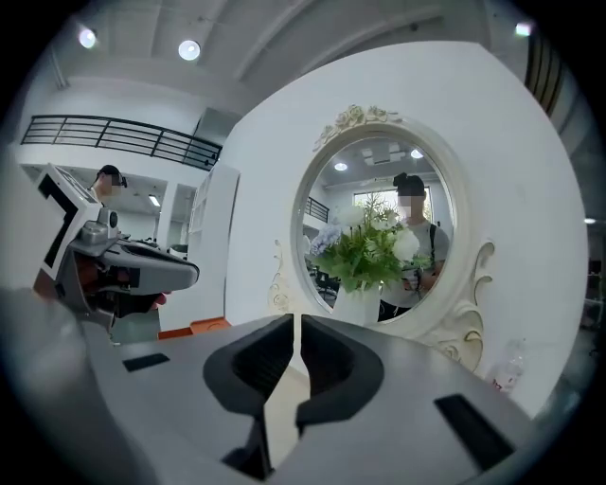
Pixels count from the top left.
Input: Work out whether point 317,286 or point 178,170 is the more distant one.
Output: point 178,170
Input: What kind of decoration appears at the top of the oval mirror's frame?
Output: The top of the frame is decorated with raised, carved floral ornamentation.
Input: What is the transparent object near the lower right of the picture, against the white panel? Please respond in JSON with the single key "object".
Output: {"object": "plastic bottle"}
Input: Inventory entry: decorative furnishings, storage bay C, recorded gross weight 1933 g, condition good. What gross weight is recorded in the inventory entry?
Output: 1933 g
Input: Relative to the camera, is point 239,280 nearer than point 191,242?
Output: yes
Input: Identify the one closer to the camera: point 385,249 or the white vase at 358,306.
Output: point 385,249
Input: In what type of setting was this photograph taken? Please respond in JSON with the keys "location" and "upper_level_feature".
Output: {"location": "indoor room with a high ceiling", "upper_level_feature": "balcony with a dark railing"}
